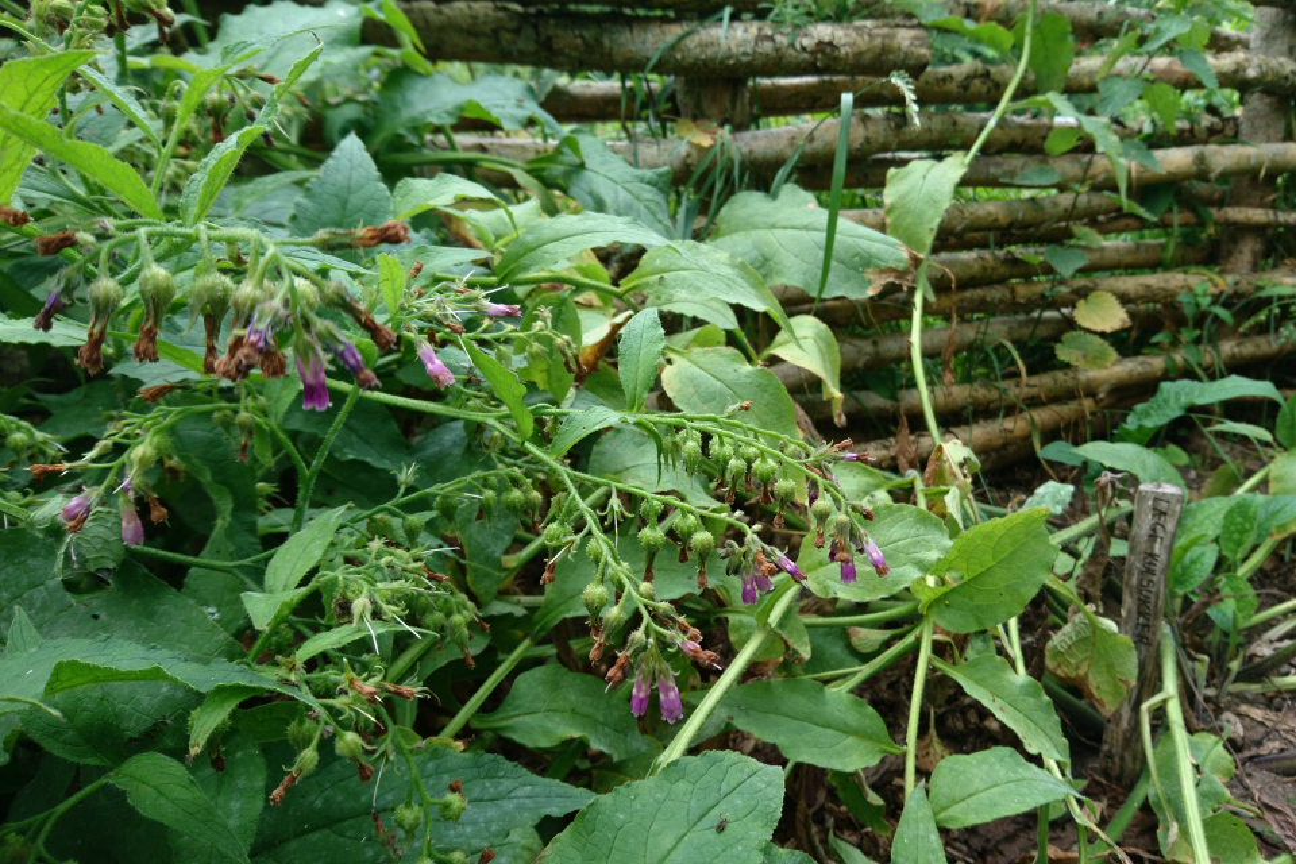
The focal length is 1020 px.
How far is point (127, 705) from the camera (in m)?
0.577
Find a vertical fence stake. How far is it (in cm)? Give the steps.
Location: (1142, 621)
Endpoints: (1121, 783), (1161, 483)
Size in the image = √((1161 − 1121)² + (783 − 483)²) = 303 px
Actual size ≈ 25.0 cm
Depth = focal length × actual size / size in the image = 1020 × 25.0 / 303 = 84.2 cm
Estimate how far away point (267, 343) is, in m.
0.490
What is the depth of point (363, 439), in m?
0.758
